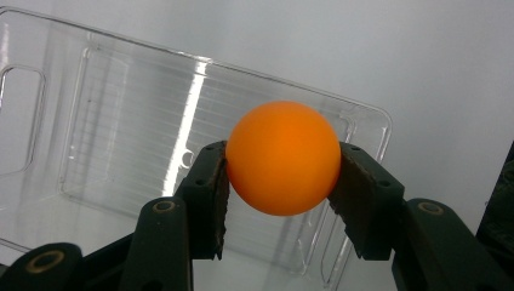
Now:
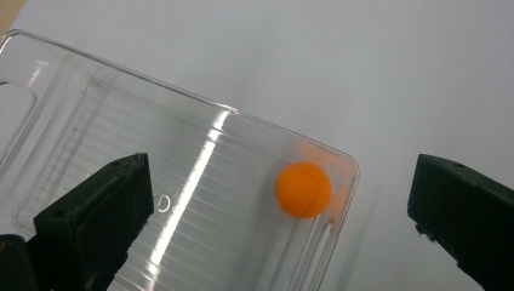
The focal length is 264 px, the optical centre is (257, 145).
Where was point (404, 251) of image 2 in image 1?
[420, 175]
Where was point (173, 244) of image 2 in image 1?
hidden
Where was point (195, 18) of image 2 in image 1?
out of view
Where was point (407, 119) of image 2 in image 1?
[428, 49]
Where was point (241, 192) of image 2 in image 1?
hidden
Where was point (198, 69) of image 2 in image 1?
[202, 18]
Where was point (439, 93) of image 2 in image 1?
[463, 16]
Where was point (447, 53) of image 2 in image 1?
out of view
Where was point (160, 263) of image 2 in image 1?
hidden
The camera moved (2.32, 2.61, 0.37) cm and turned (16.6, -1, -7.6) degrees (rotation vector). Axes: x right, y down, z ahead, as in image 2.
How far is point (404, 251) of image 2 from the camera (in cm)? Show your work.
Match in image 1: (420, 175)
Lens distortion: small
With the camera's turn undone = (420, 175) rotated by (-16.6, 1, 7.6) degrees = (431, 283)
Disparity in y = 283 - 251 = 32 px
Pixels from centre = 283 - 145 = 138 px
Depth = (focal length * move down - pixels from centre * move ahead) / disparity = (264 * 2.61 - 138 * 0.37) / 32 = (689.04 - 51.06) / 32 = 637.98 / 32 = 19.9 cm
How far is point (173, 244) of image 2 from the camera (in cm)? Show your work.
Match in image 1: hidden, so can't triangulate
Depth by eye ≈ 22.1 cm
